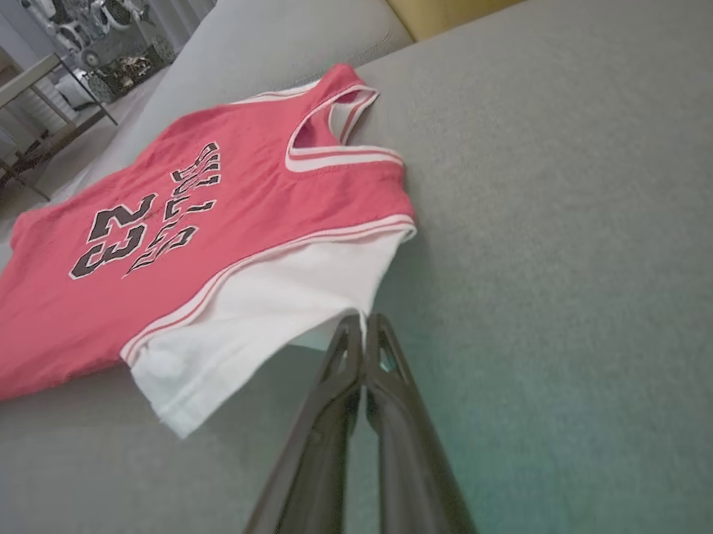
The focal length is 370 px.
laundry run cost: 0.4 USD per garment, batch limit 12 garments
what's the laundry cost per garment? It costs 0.4 USD per garment.
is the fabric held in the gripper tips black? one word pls White
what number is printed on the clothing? 23
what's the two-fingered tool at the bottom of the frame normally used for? It's used to grip and pick up objects.
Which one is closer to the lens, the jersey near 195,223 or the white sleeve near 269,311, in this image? the white sleeve
